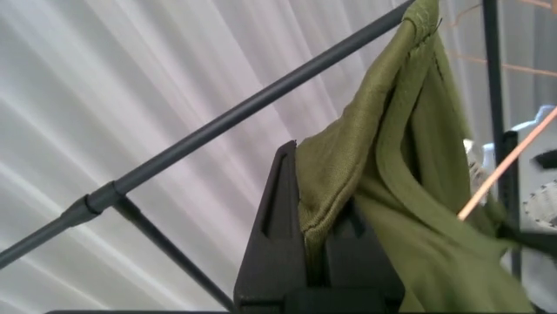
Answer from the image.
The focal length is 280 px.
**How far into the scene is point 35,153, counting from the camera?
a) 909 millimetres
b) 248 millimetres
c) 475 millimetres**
a

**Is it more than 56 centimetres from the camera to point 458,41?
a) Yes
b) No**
a

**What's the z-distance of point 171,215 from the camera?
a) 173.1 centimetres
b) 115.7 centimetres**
b

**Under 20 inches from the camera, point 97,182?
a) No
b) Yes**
a

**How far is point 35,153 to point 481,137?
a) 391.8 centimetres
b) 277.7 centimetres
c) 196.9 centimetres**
c

